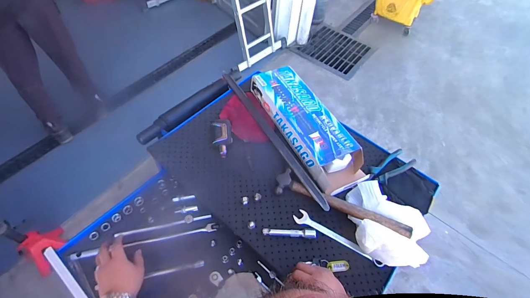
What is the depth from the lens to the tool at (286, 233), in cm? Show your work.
Edges: (262, 233), (316, 234)
True size across the view ≈ 12.9 cm
Size in pixels = √((316 − 262)² + (234 − 233)²) = 54 px
Focal length ≈ 280 px
Distance = focal length × true size / size in pixels = 280 × 12.9 / 54 = 66.9 cm
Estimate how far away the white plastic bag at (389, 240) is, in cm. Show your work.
Edges: (345, 198), (428, 257)
True size across the view ≈ 23.8 cm
Size in pixels = √((428 − 345)² + (257 − 198)²) = 102 px
Distance = focal length × true size / size in pixels = 280 × 23.8 / 102 = 65.3 cm
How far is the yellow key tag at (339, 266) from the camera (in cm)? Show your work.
Edges: (327, 267), (349, 265)
True size across the view ≈ 5.0 cm
Size in pixels = √((349 − 327)² + (267 − 265)²) = 22 px
Distance = focal length × true size / size in pixels = 280 × 5.0 / 22 = 63.6 cm
